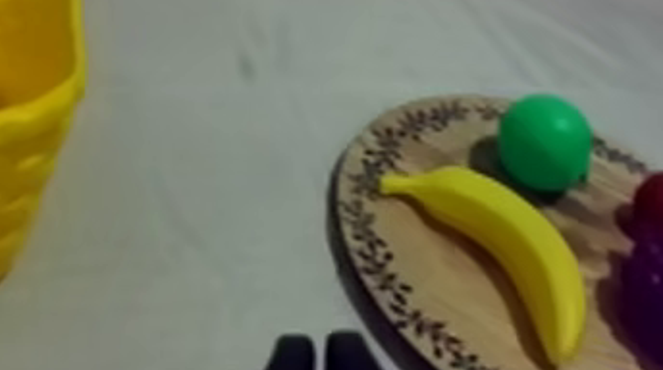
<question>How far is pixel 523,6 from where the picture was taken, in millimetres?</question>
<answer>Approximately 789 millimetres.</answer>
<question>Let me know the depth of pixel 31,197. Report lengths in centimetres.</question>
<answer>Approximately 29.8 centimetres.</answer>
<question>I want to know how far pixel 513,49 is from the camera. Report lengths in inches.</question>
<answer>Approximately 27.4 inches.</answer>
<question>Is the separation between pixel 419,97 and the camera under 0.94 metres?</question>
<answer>Yes.</answer>
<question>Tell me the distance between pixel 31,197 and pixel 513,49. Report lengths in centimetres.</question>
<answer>Approximately 51.8 centimetres.</answer>
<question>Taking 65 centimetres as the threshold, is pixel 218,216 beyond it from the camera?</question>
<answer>No.</answer>
